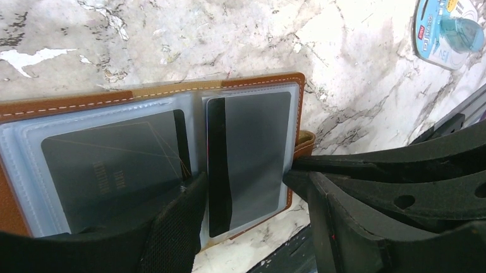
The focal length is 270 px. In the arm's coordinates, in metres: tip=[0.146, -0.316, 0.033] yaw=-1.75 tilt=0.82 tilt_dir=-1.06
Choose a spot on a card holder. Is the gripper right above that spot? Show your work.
Card holder: pixel (28, 218)
Spot straight below the gripper: (242, 168)
Offset right in the image ~ -0.094 m
Offset up in the image ~ 0.012 m, ignoring height (the point only appears below the landing spot because of the viewpoint)
Image right, in the arm's axes = (cos(yaw), sin(yaw)) = (cos(-1.75), sin(-1.75)) = (-0.178, -0.984)
Image up, in the arm's axes = (-sin(yaw), cos(yaw)) = (0.984, -0.178)
Move = offset right * image right + offset up * image up = -0.094 * (-0.178, -0.984) + 0.012 * (0.984, -0.178) = (0.029, 0.090) m
New position = tip + move = (0.146, -0.316) + (0.029, 0.090) = (0.175, -0.226) m
Distance to move = sqrt(0.029**2 + 0.090**2) = 0.095 m
Lined up (within 0.02 m)? 0.095 >= 0.02, so no
